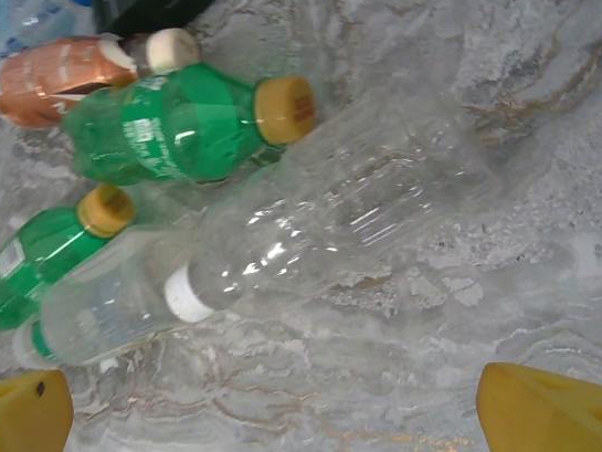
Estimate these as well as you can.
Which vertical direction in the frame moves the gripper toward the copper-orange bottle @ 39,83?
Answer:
Up
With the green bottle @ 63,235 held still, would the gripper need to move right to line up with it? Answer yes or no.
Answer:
No
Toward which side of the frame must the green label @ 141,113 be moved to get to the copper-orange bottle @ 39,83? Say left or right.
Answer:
Left
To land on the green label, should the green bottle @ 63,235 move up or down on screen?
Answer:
Up
